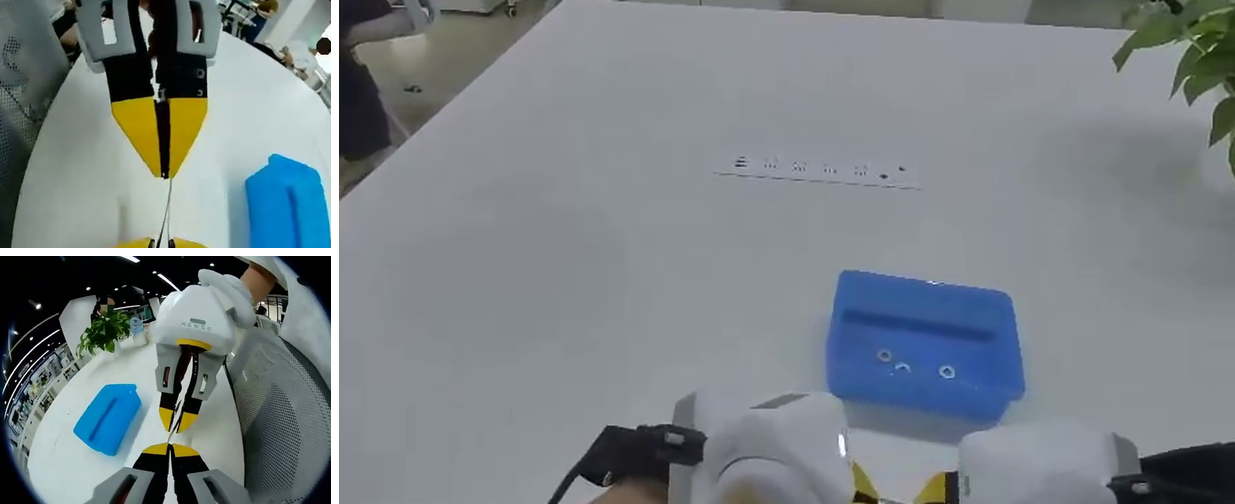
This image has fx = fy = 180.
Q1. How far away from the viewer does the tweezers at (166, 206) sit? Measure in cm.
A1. About 15 centimeters.

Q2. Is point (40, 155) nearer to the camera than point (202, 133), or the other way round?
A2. Point (40, 155).

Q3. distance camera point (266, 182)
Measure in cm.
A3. About 16 centimeters.

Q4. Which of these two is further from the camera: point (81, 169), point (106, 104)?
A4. Point (106, 104).

